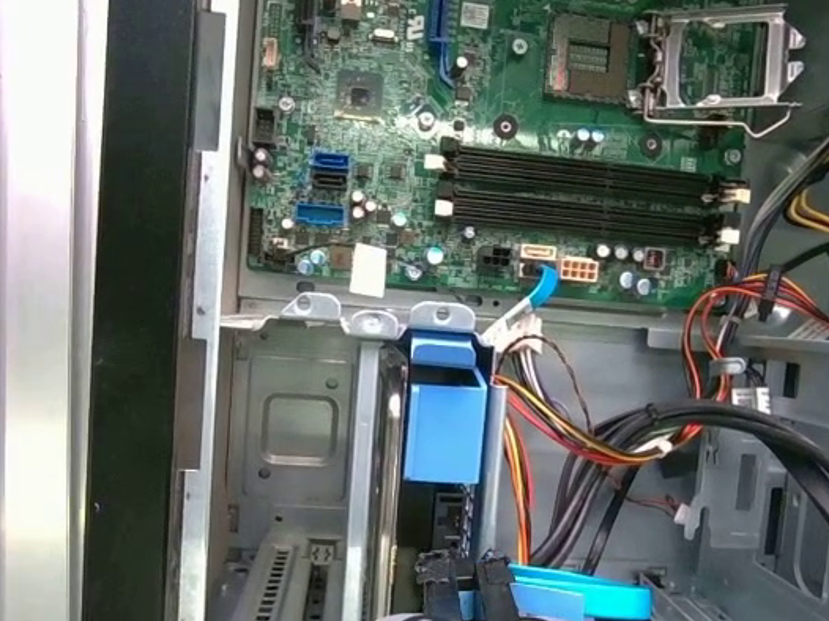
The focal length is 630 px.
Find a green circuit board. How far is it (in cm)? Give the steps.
Position in the image: (356, 89)
Opposite edges: (254, 108), (742, 140)
Apparent size = √((742 − 254)² + (140 − 108)²) = 489 px
True size ≈ 24.6 cm
Distance = focal length × true size / apparent size = 630 × 24.6 / 489 = 31.7 cm
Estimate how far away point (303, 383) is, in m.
0.32
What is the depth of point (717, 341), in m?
0.32
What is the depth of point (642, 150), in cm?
31.7
